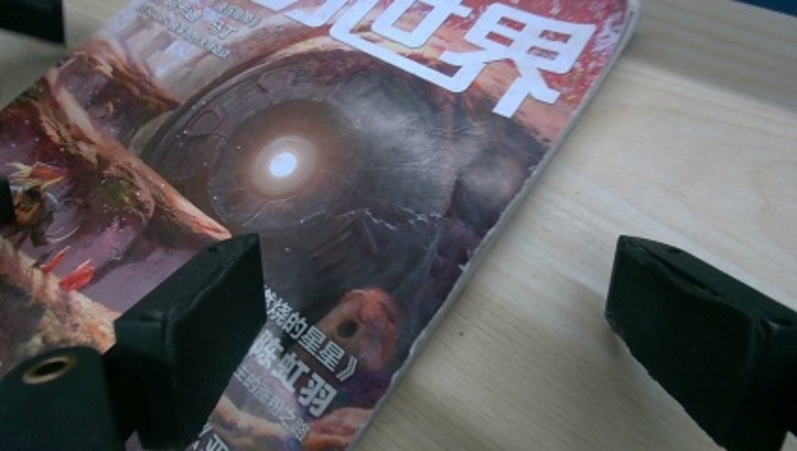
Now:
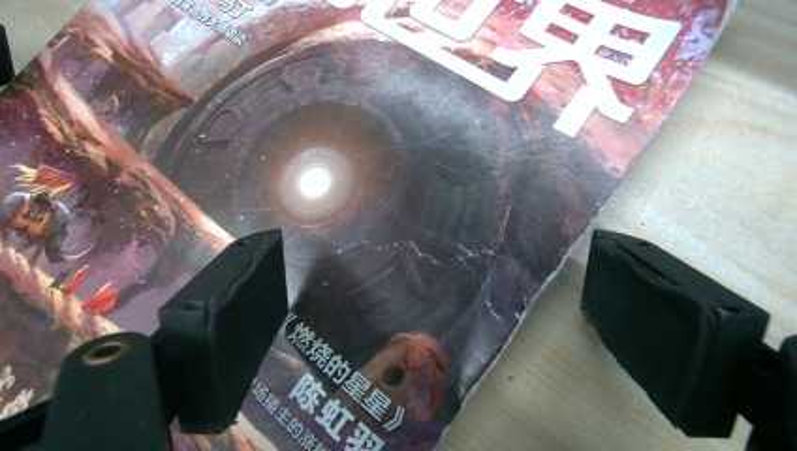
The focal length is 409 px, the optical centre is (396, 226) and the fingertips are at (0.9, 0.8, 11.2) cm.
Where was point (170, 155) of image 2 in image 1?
[155, 149]
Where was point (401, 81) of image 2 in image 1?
[362, 81]
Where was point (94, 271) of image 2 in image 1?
[75, 251]
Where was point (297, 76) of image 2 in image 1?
[272, 80]
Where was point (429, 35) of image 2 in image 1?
[387, 44]
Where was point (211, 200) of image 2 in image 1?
[189, 184]
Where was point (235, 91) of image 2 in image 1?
[218, 94]
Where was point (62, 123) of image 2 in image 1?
[60, 127]
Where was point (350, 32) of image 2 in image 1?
[320, 45]
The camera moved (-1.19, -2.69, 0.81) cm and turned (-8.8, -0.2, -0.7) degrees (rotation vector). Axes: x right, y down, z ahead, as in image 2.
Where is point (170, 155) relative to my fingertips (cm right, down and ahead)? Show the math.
Same point in image 1: (155, 149)
Lens distortion: small
Without the rotation = (155, 149) rotated by (8.8, 0.2, 0.7) degrees = (148, 79)
Shift in y = 79 - 155 = -76 px
Pixels from centre = 79 - 226 = -147 px
Depth = (focal length * move down - pixels from centre * move ahead) / shift = (409 * (-2.69) - (-147) * 0.81) / (-76) = (-1100.21 - (-119.07)) / (-76) = -981.14 / (-76) = 12.9 cm
Right of the camera = (x - centre x) * depth / focal length = (170 - 396) * 12.9 / 409 = -7.1 cm
Down from the camera = (y - centre y) * depth / focal length = (155 - 226) * 12.9 / 409 = -2.2 cm
Offset = (right, down, depth) - fingertips = (-7.1, -2.2, 12.9) - (0.9, 0.8, 11.2) = (-8.0, -3.0, 1.7) cm
Would closing now pinch that exact spot? no
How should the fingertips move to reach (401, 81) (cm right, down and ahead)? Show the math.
Same point in image 1: (362, 81)
Lens distortion: small
Without the rotation = (362, 81) rotated by (8.8, 0.2, 0.7) degrees = (363, 5)
Shift in y = 5 - 81 = -76 px
Pixels from centre = 5 - 226 = -221 px
Depth = (focal length * move down - pixels from centre * move ahead) / shift = (409 * (-2.69) - (-221) * 0.81) / (-76) = (-1100.21 - (-179.01)) / (-76) = -921.2 / (-76) = 12.1 cm
Right of the camera = (x - centre x) * depth / focal length = (401 - 396) * 12.1 / 409 = 0.1 cm
Down from the camera = (y - centre y) * depth / focal length = (81 - 226) * 12.1 / 409 = -4.3 cm
Offset = (right, down, depth) - fingertips = (0.1, -4.3, 12.1) - (0.9, 0.8, 11.2) = (-0.8, -5.1, 0.9) cm
Would closing now pinch that exact spot? no
